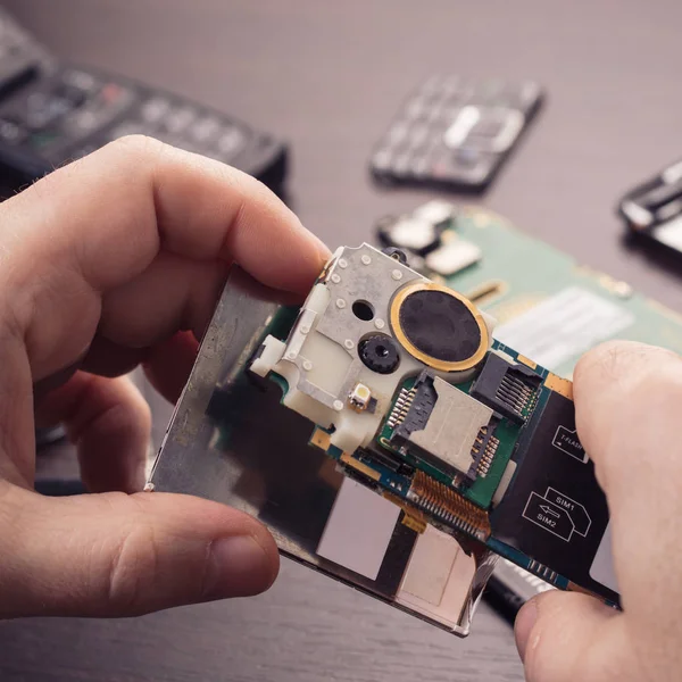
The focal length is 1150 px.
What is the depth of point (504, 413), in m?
0.18
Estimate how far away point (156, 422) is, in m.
0.24
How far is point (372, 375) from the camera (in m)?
0.18
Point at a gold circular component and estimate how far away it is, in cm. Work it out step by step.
Position in the image: (439, 326)
Endpoints: (394, 296), (482, 358)
Span in pixels = √((482 − 394)² + (358 − 296)²) = 108 px
Real span ≈ 1.8 cm
Distance = focal length × real span / span in pixels = 1150 × 1.8 / 108 = 19.2 cm
